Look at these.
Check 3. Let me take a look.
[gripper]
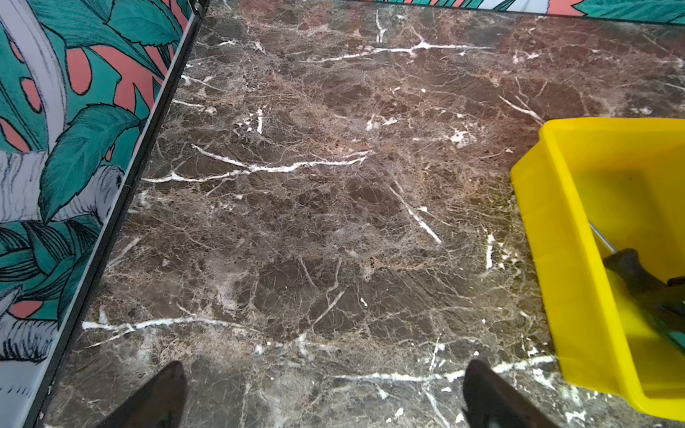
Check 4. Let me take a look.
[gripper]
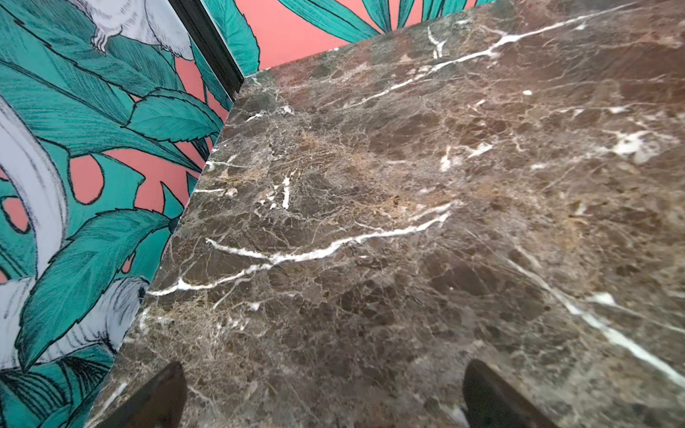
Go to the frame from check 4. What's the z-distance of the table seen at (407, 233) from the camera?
about 214 mm

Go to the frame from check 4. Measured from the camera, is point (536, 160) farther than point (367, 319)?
yes

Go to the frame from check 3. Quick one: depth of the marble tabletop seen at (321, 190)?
about 339 mm

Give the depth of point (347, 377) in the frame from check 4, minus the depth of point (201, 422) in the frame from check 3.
-76 mm

